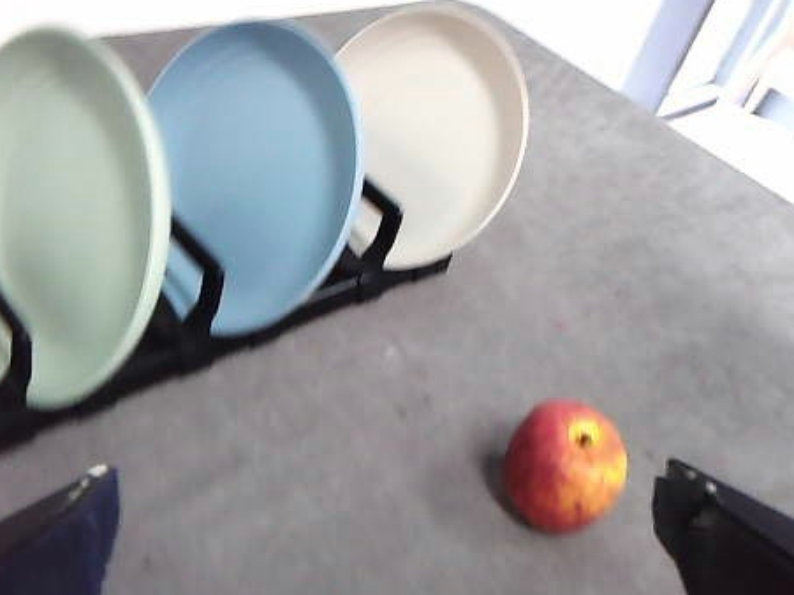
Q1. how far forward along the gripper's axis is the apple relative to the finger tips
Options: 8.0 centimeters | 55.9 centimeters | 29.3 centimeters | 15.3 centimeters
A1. 29.3 centimeters

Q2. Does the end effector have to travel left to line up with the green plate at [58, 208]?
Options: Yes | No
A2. Yes

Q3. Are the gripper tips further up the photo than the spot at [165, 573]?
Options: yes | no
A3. yes

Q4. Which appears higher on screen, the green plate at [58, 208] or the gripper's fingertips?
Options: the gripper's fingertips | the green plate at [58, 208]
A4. the green plate at [58, 208]

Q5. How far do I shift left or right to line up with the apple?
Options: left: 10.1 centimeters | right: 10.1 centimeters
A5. right: 10.1 centimeters

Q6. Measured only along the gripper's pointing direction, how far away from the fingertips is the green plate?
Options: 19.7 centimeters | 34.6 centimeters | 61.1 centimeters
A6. 34.6 centimeters

